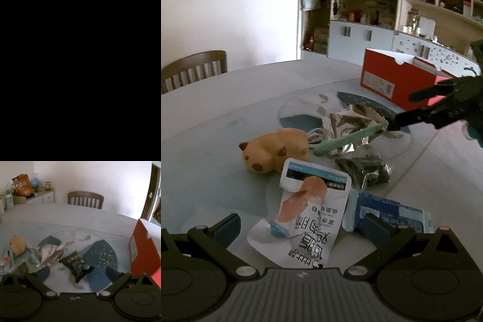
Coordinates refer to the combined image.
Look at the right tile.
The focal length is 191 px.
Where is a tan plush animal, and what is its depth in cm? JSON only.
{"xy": [271, 150], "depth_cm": 19.1}
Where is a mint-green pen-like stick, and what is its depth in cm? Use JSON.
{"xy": [350, 137], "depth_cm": 23.4}
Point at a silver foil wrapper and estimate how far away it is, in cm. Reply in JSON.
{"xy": [355, 122], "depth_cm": 24.1}
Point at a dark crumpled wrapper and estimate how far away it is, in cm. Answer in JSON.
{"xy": [365, 167], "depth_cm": 19.7}
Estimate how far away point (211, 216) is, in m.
0.174
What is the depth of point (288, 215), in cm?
17.1
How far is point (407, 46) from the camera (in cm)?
152.6
